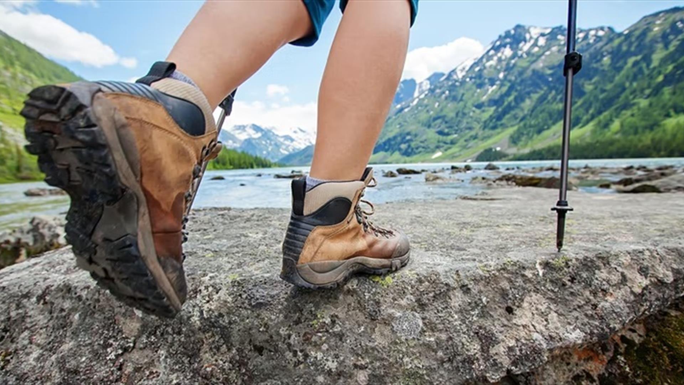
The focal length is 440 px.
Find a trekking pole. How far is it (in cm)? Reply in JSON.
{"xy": [219, 124], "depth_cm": 70.8}
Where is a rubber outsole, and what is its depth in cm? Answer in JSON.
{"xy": [93, 193], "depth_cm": 47.1}
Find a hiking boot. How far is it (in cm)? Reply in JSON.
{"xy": [126, 176], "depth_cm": 47.3}
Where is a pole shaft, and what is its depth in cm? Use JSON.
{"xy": [566, 134], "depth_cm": 79.6}
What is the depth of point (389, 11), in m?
0.617
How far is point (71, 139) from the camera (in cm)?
44.2
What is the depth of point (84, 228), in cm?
49.1
